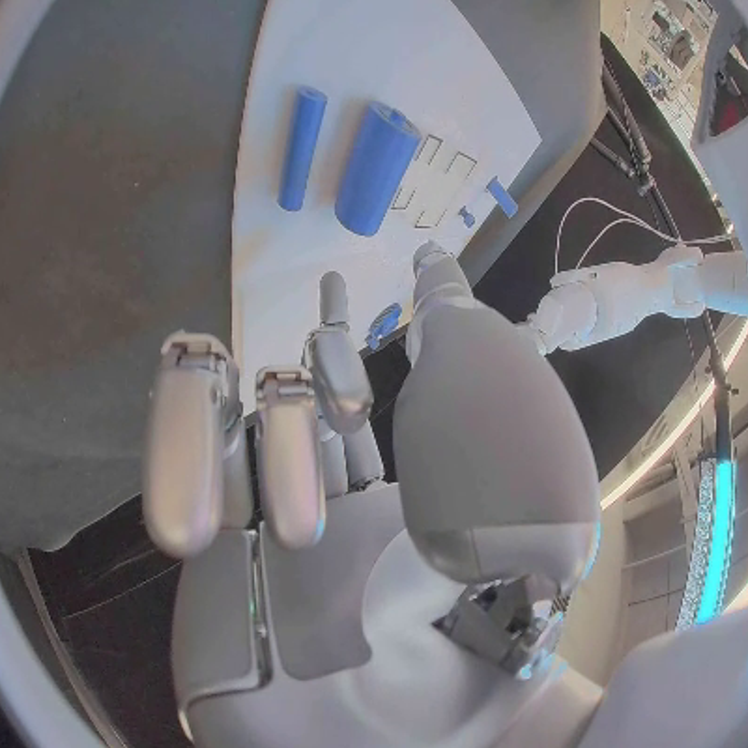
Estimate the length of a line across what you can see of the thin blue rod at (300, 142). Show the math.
True size ≈ 4.9 cm
Edges: (285, 208), (313, 89)
Apparent size = √((313 - 285)² + (208 - 89)²) = 122 px
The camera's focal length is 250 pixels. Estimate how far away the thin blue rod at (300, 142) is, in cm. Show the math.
Depth = focal length × true size / apparent size = 250 × 4.9 / 122 = 10.0 cm
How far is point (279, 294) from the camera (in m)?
0.190
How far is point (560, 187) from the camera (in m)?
0.576
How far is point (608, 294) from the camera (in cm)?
32.4
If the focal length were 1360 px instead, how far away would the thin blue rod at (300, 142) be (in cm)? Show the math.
Depth = focal length × true size / apparent size = 1360 × 4.9 / 122 = 54.6 cm
